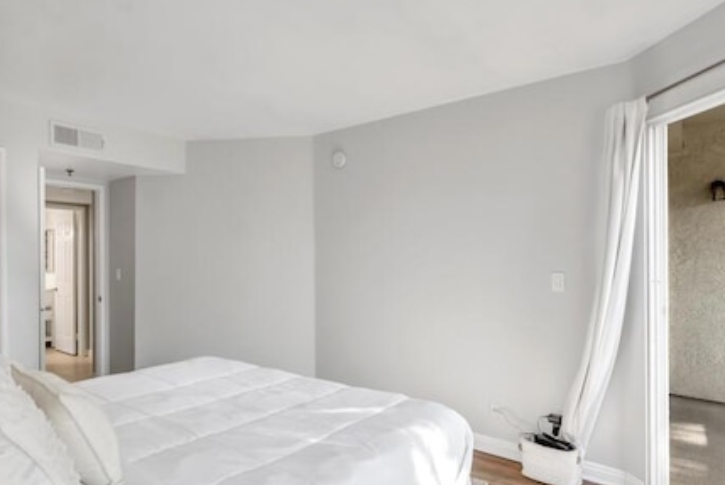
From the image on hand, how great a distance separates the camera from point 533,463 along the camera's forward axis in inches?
109

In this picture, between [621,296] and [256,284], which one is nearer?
[621,296]

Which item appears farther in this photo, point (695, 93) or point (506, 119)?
point (506, 119)

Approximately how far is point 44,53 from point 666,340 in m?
3.80

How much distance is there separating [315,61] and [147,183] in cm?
254

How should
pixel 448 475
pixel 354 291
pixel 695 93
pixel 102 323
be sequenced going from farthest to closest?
pixel 102 323 → pixel 354 291 → pixel 695 93 → pixel 448 475

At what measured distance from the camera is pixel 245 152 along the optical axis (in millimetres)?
4302

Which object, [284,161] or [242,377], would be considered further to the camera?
[284,161]

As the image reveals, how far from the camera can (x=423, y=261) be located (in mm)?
3565

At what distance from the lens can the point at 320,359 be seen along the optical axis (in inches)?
163

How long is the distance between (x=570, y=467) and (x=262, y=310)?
272 centimetres

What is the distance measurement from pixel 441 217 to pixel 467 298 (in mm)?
626

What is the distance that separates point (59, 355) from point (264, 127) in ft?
15.2

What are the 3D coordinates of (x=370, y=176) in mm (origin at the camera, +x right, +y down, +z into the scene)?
(63, -535, 3866)

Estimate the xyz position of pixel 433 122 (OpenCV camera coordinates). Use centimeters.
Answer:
(52, -89, 354)

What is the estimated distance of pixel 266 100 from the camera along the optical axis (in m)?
3.39

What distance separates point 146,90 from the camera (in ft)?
10.3

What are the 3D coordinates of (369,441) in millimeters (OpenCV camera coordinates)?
(22, 711, 1614)

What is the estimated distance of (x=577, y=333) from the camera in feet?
9.44

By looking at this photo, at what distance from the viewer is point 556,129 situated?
301 cm

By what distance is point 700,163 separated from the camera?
4.54m

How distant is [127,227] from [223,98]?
206cm

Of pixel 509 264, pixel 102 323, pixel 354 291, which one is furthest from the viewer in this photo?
pixel 102 323
